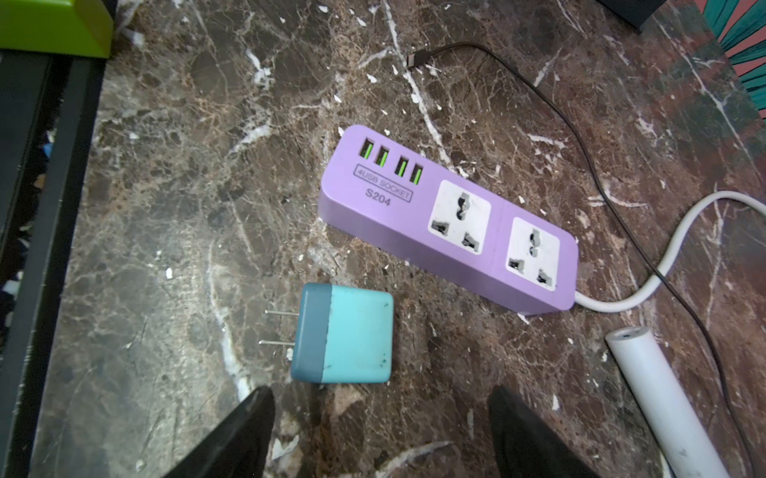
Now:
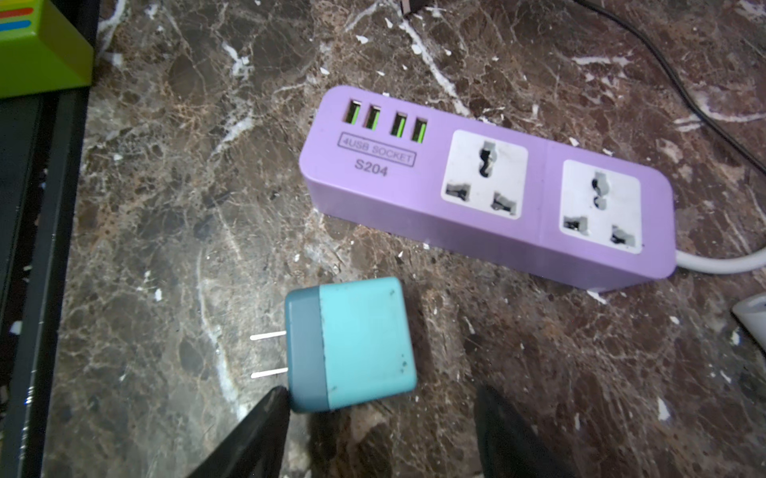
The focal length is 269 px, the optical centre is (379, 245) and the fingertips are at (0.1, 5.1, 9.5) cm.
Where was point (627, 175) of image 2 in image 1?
[552, 234]
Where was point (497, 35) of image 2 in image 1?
[477, 102]
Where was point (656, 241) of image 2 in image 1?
[564, 284]
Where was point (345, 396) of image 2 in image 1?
[335, 375]
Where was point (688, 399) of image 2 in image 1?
[571, 396]
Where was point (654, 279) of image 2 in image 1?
[560, 310]
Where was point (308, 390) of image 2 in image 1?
[308, 364]
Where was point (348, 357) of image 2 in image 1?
[344, 345]
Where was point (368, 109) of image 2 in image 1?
[379, 148]
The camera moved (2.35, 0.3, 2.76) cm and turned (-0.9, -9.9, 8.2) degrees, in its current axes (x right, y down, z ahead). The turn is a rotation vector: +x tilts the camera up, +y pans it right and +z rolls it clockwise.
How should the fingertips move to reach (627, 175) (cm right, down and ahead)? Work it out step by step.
Match in image 1: (552, 234)
Lens distortion: small, but non-square pixels can throw off triangulation
Depth by eye ≈ 11.5 cm
Right of the camera ≈ 10.7 cm
Down from the camera ≈ -2.8 cm
Offset = (right, down, depth) − fingertips = (10.7, -2.8, 11.5) − (0.1, 5.1, 9.5) = (10.6, -7.9, 2.0) cm
Between the fingers? no
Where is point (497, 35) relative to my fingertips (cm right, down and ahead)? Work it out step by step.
Match in image 1: (477, 102)
Lens distortion: small
With the camera's turn undone = (477, 102) rotated by (0.9, 9.9, -8.2) degrees = (510, 68)
Shift in y = 68 − 35 = 33 px
Pixels from centre = 68 − 245 = -177 px
Depth = (focal length × move down − pixels from centre × move ahead) ÷ shift = (269 × 0.3 − (-177) × 2.76) ÷ 33 = (80.7 − (-488.52)) ÷ 33 = 569.22 ÷ 33 = 17.2 cm
Right of the camera ≈ 7.6 cm
Down from the camera ≈ -12.6 cm
Offset = (right, down, depth) − fingertips = (7.6, -12.6, 17.2) − (0.1, 5.1, 9.5) = (7.5, -17.7, 7.7) cm
Between the fingers? no
